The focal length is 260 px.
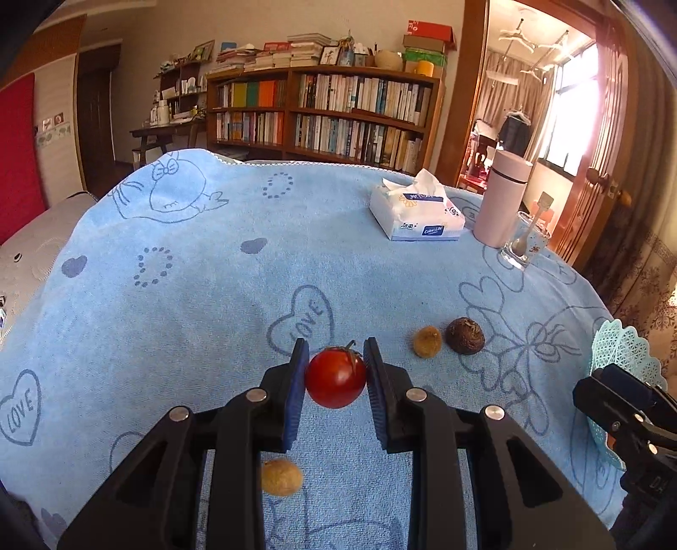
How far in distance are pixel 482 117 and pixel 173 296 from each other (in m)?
5.355

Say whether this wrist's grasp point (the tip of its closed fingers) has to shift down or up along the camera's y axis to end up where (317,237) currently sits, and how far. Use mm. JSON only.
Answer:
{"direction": "up", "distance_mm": 87}

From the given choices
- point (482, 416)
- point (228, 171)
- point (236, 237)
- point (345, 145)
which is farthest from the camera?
point (345, 145)

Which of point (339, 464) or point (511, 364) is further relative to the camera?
point (511, 364)

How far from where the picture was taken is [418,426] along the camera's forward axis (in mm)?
67

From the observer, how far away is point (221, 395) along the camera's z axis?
0.544ft

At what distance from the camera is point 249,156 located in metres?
1.750

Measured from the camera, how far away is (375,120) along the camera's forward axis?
43.95 inches

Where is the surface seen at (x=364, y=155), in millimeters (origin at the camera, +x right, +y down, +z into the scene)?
(150, -664, 1283)

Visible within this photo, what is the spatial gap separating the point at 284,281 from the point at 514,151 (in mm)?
4766

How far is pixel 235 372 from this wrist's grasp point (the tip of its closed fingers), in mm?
101

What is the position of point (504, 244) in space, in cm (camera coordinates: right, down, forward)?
(28.2, -5.8, 37.0)

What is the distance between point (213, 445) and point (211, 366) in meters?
0.136

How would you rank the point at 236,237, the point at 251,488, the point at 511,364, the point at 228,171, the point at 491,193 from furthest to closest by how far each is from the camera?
the point at 228,171
the point at 491,193
the point at 236,237
the point at 511,364
the point at 251,488

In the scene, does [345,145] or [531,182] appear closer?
[345,145]

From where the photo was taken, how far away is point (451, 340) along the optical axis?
221 millimetres

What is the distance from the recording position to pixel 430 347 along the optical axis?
204mm

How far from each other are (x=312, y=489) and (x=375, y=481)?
4.2cm

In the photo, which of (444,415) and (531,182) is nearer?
(444,415)

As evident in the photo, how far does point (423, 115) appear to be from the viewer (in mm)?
1016

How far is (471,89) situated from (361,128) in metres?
0.647

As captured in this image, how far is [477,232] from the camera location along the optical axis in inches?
15.53

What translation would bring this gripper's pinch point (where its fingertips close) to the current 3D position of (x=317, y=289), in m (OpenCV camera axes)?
(-0.018, -0.025, 0.128)

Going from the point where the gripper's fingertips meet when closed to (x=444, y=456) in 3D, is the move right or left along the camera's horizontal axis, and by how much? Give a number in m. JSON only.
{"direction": "right", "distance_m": 0.027}

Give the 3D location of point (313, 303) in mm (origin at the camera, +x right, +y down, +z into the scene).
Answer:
(-21, 23, 247)

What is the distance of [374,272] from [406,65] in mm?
1231

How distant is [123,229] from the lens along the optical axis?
0.234 m
